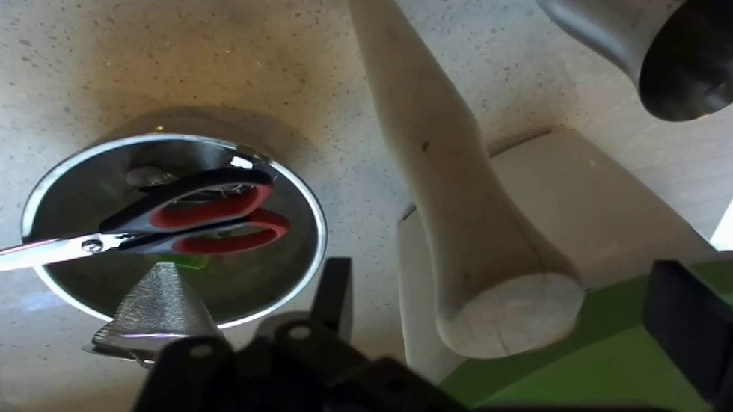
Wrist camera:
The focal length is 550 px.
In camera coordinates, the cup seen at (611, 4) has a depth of 27.8 cm.
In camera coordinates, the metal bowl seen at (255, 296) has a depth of 45.8 cm.
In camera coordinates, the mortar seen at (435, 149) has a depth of 19.8 cm.
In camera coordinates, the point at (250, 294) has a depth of 46.1 cm.
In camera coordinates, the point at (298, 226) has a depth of 41.2 cm.
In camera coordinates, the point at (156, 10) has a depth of 35.3 cm.
